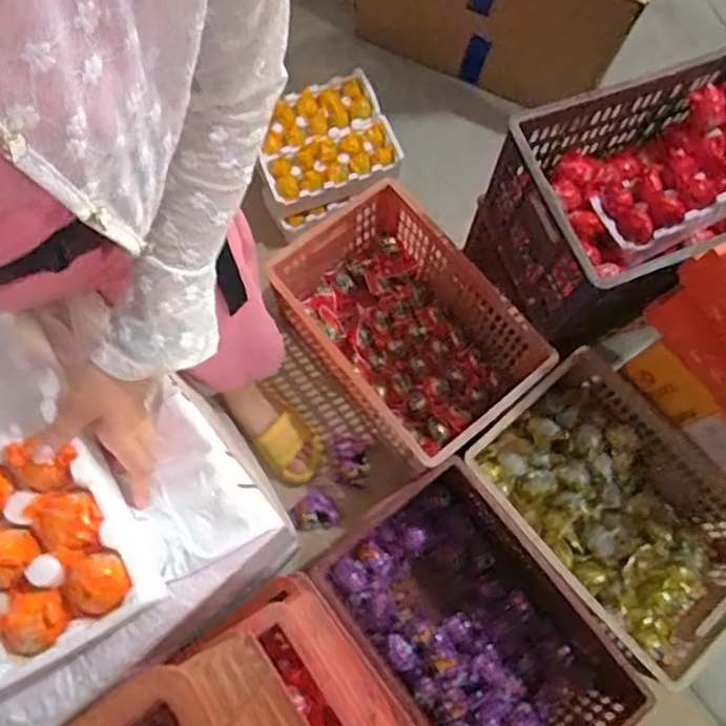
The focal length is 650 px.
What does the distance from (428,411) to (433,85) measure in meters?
0.809

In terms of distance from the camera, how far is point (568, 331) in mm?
1104

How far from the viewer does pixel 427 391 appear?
1.346m

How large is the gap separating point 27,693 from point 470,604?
87.2 cm

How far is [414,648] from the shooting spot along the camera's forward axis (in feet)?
3.838

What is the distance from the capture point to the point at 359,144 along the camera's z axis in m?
1.375

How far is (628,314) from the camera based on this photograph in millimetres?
957

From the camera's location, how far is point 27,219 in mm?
388

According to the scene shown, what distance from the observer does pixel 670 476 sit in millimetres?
1210

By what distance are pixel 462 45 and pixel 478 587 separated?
1181 mm

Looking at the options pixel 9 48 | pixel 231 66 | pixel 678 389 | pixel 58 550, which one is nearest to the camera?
pixel 9 48

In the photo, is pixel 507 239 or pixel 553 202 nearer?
pixel 553 202

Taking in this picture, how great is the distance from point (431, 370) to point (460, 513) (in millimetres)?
291

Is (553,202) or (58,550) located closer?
(58,550)

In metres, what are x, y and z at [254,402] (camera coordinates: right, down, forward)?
(-0.203, 0.074, 1.230)

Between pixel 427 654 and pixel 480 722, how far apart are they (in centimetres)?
13.1

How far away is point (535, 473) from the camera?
1.186 meters

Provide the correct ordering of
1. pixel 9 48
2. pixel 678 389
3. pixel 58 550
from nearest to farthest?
pixel 9 48 < pixel 58 550 < pixel 678 389

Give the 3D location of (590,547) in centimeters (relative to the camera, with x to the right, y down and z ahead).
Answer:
(40.7, 32.8, 118.5)

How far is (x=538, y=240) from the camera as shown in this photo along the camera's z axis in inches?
42.29

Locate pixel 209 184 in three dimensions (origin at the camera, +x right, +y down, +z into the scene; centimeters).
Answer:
(-10.6, -12.3, 44.4)

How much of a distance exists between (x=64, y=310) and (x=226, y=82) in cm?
31.9

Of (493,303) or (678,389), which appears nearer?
(678,389)
